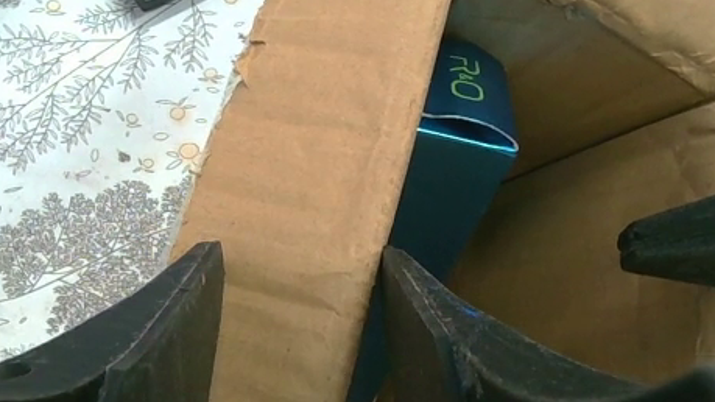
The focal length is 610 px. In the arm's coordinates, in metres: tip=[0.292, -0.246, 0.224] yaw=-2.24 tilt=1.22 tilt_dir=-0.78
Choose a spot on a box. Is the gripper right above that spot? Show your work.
Box: pixel (619, 2)
Going straight down, the gripper lands at: (301, 260)
Error right in the picture ~ 0.090 m
Error up in the picture ~ 0.079 m
Picture right, in the arm's axes = (cos(yaw), sin(yaw)) = (cos(-2.24), sin(-2.24)) = (-0.620, -0.784)
Picture up, in the arm's axes = (-sin(yaw), cos(yaw)) = (0.784, -0.620)
Move = error right * picture right + error up * picture up = 0.090 * (-0.620, -0.784) + 0.079 * (0.784, -0.620) = (0.006, -0.120) m
Target = tip + move = (0.292, -0.246) + (0.006, -0.120) = (0.298, -0.366) m
Distance to move = sqrt(0.006**2 + (-0.120)**2) = 0.120 m
Lined up (within 0.02 m)? 0.120 >= 0.02, so no
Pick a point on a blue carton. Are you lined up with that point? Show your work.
Blue carton: pixel (463, 158)
Going straight down, the gripper lands at: (301, 260)
Error right in the picture ~ 0.057 m
Error up in the picture ~ 0.040 m
Picture right, in the arm's axes = (cos(yaw), sin(yaw)) = (cos(-2.24), sin(-2.24)) = (-0.620, -0.784)
Picture up, in the arm's axes = (-sin(yaw), cos(yaw)) = (0.784, -0.620)
Move = error right * picture right + error up * picture up = 0.057 * (-0.620, -0.784) + 0.040 * (0.784, -0.620) = (-0.004, -0.069) m
Target = tip + move = (0.292, -0.246) + (-0.004, -0.069) = (0.288, -0.315) m
Distance to move = sqrt((-0.004)**2 + (-0.069)**2) = 0.069 m
Lined up (within 0.02 m)? 0.069 >= 0.02, so no
